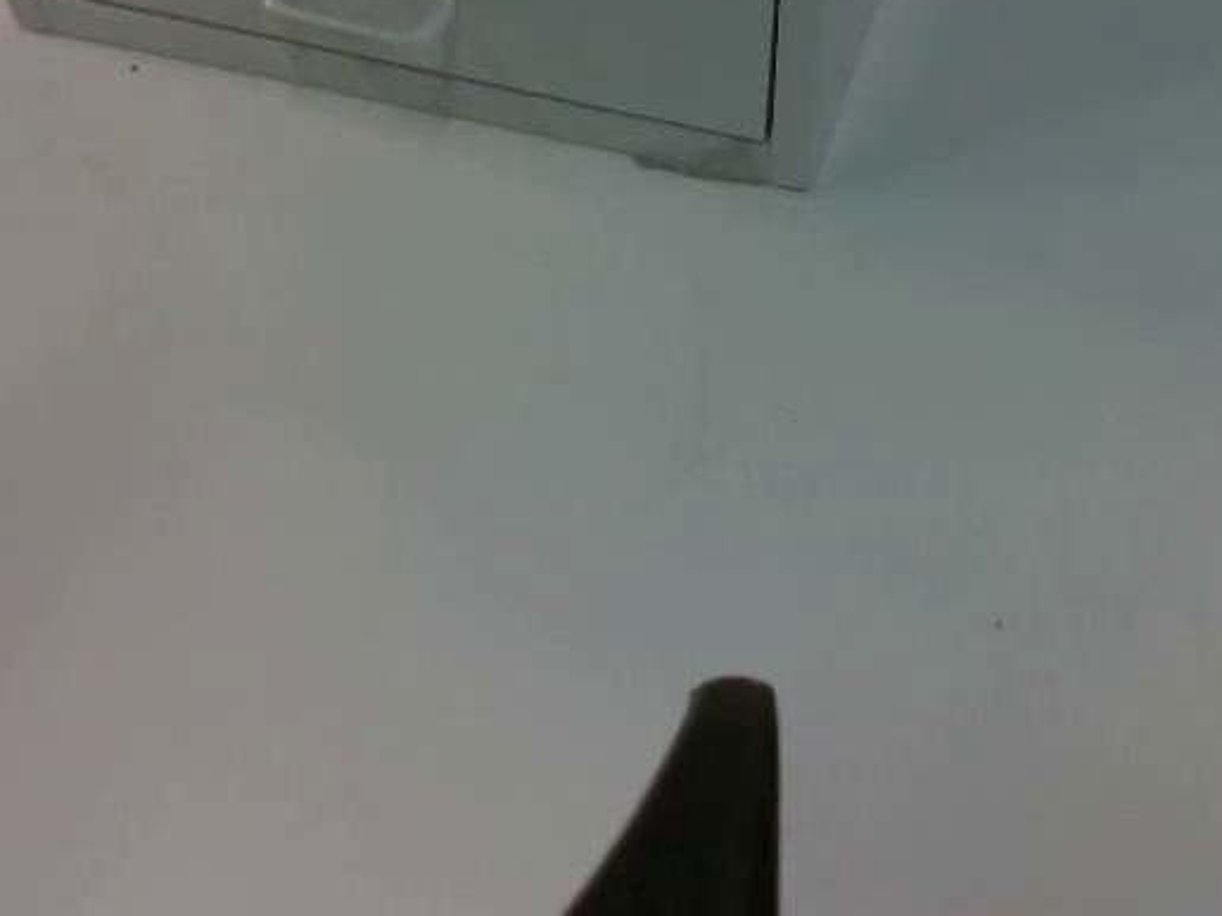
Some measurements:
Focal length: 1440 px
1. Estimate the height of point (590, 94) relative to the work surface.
It's 2.9 cm up.
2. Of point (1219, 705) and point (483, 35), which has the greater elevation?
It's point (483, 35).
